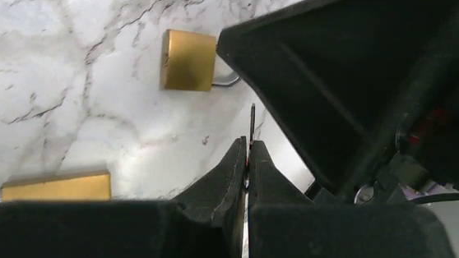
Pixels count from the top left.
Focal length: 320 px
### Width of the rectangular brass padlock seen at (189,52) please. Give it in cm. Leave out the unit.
3.3

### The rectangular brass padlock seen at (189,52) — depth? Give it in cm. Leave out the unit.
20.0

